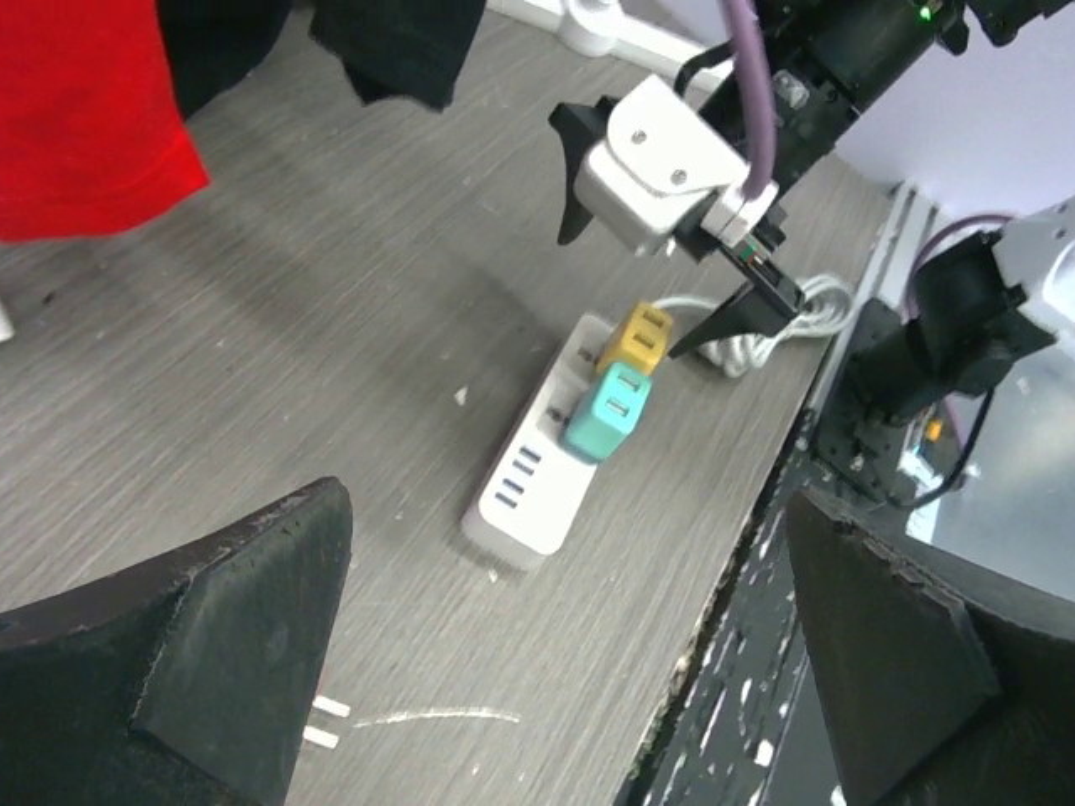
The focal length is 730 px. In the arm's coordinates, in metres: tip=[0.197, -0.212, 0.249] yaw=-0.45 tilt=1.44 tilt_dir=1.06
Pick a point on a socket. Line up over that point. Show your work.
Socket: at (534, 491)
Going straight down, the gripper lands at: (369, 695)
Gap right in the image ~ 0.066 m
Gap up in the image ~ 0.101 m
Image right, in the arm's axes = (cos(yaw), sin(yaw)) = (cos(-0.45), sin(-0.45)) = (0.900, -0.435)
Image up, in the arm's axes = (-sin(yaw), cos(yaw)) = (0.435, 0.900)
Move = gap right * image right + gap up * image up = 0.066 * (0.900, -0.435) + 0.101 * (0.435, 0.900) = (0.103, 0.062) m
New position = tip + move = (0.197, -0.212) + (0.103, 0.062) = (0.300, -0.150) m
Length of the move = sqrt(0.103**2 + 0.062**2) = 0.120 m
Lined up before moving (within 0.02 m)? 0.120 >= 0.02, so no
